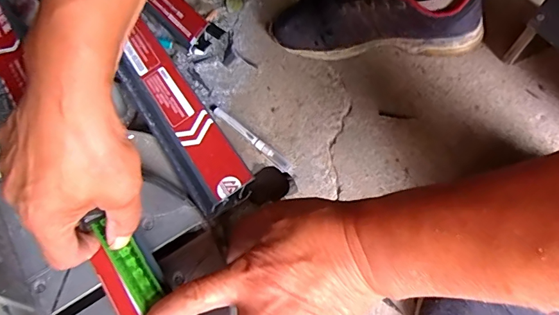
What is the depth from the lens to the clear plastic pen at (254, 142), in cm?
54.3
